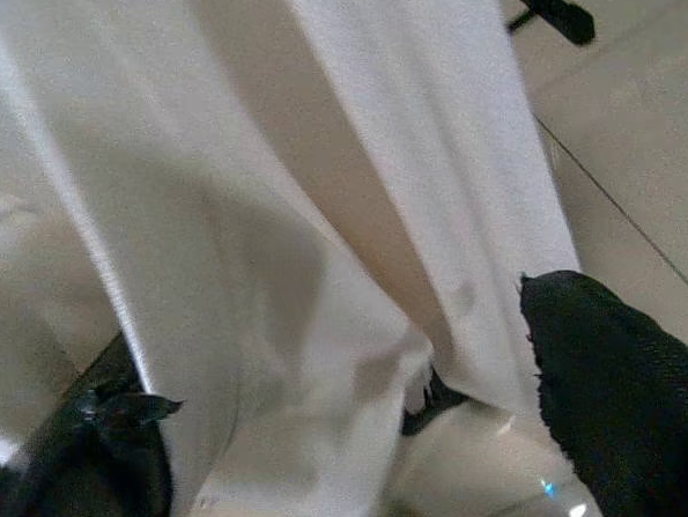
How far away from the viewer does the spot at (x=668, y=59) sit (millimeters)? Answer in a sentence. The spot at (x=668, y=59) sits 784 mm from the camera.
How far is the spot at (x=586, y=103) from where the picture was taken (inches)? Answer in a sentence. The estimated depth of the spot at (x=586, y=103) from the camera is 31.5 in.
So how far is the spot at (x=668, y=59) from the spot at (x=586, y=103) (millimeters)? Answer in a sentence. The spot at (x=668, y=59) and the spot at (x=586, y=103) are 149 mm apart.
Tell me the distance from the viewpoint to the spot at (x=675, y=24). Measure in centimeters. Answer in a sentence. From where the picture was taken, the spot at (x=675, y=24) is about 79.8 cm away.
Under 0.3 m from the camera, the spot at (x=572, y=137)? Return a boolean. False
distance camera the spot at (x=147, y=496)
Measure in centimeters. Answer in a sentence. Seen from the camera, the spot at (x=147, y=496) lies at a depth of 7.0 cm.
